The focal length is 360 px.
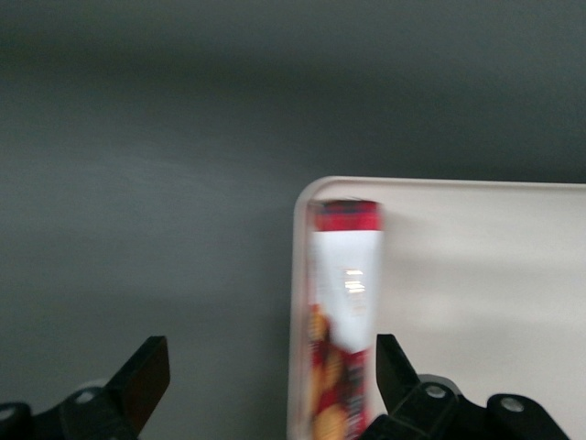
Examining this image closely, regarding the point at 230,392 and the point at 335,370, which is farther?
the point at 230,392

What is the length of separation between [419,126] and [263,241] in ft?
0.55

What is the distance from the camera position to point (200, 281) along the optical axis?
1.043 feet

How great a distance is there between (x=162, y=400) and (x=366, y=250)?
0.25 metres

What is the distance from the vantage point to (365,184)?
1.002ft

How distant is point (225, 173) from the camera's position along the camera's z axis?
1.028ft

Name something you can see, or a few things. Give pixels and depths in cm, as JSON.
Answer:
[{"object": "tray", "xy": [476, 275], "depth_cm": 30.3}, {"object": "red cookie box", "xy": [343, 321], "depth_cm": 20.7}]

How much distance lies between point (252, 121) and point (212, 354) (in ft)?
0.69

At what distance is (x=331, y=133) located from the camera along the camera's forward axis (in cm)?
30.8

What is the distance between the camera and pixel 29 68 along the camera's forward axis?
31.9 centimetres

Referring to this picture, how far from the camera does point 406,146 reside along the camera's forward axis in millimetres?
305

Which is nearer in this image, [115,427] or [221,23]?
[115,427]

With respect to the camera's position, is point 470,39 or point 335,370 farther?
point 470,39

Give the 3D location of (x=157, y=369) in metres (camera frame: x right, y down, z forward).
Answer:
(-0.054, 0.056, 0.137)

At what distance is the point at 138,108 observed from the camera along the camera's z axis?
31.5cm

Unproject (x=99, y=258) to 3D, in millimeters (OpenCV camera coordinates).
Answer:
(-179, 30, 321)

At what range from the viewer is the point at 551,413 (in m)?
0.30

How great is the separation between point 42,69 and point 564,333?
0.51 meters
